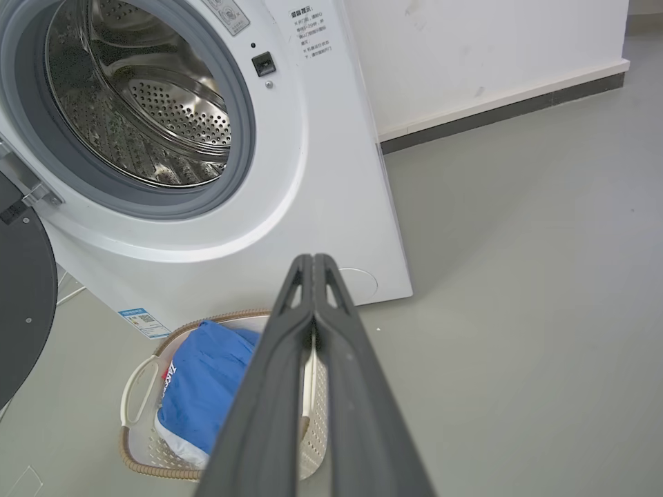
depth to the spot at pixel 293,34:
34.7 cm
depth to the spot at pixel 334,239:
54.7 cm
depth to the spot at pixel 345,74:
37.5 cm
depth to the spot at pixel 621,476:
41.7 cm
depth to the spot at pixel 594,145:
83.4 cm
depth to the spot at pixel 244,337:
57.0 cm
